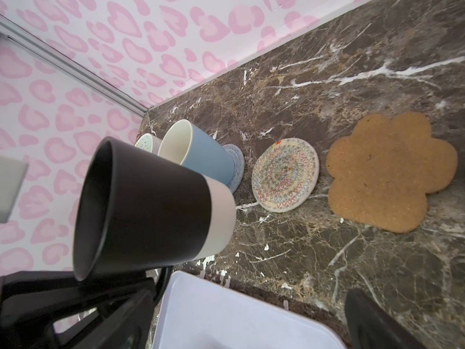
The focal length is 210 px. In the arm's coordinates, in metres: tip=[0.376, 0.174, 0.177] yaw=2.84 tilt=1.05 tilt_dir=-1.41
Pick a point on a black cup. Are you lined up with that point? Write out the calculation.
Black cup: at (156, 212)
Going straight down, the gripper lands at: (342, 289)
Error right in the picture ≈ -0.060 m
Error up in the picture ≈ 0.046 m
Picture right, in the arm's axes = (cos(yaw), sin(yaw)) = (cos(2.84), sin(2.84)) = (-0.955, 0.297)
Picture up, in the arm's axes = (-sin(yaw), cos(yaw)) = (-0.297, -0.955)
Move = error right · picture right + error up · picture up = -0.060 · (-0.955, 0.297) + 0.046 · (-0.297, -0.955) = (0.044, -0.062) m
New position = tip + move = (0.376, 0.174) + (0.044, -0.062) = (0.420, 0.112) m
Distance to move = √(0.044² + (-0.062)²) = 0.076 m
Lined up (within 0.02 m)? 0.076 ≥ 0.02, so no
